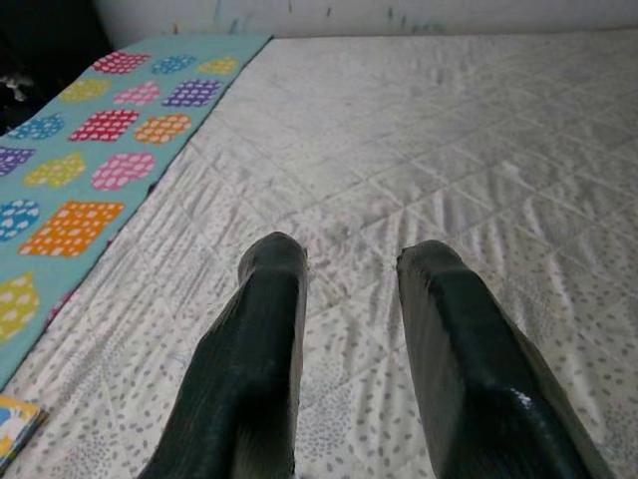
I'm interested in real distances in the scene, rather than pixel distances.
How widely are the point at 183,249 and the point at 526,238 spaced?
19.93 inches

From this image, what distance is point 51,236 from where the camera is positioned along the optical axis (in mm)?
692

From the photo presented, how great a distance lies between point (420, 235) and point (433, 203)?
0.076 m

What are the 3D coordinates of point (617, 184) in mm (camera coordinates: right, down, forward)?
(480, -90, 643)

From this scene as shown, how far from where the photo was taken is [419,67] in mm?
1006

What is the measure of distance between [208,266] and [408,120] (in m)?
0.506

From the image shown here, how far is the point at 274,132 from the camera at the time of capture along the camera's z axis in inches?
33.57

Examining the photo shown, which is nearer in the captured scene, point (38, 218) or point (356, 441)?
point (356, 441)

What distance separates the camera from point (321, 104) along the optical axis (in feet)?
3.009

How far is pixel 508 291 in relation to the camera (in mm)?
513

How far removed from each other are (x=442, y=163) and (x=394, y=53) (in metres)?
0.515

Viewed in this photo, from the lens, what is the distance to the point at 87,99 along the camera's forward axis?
105.6 centimetres

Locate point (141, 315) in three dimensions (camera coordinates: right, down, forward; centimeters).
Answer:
(-23.4, 10.2, 54.8)

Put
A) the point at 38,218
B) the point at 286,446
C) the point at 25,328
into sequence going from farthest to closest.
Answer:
the point at 38,218
the point at 25,328
the point at 286,446

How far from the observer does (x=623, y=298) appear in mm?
493

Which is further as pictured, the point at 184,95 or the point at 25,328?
the point at 184,95

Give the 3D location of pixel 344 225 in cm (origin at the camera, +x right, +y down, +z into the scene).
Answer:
(4.4, -2.3, 62.9)

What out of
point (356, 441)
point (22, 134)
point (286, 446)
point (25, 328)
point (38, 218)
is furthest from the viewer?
point (22, 134)

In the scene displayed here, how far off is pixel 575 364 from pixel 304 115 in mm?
681

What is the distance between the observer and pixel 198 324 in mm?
526

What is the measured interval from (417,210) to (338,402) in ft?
1.072

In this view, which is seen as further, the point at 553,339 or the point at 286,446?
the point at 553,339

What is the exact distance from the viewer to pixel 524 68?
0.952 metres
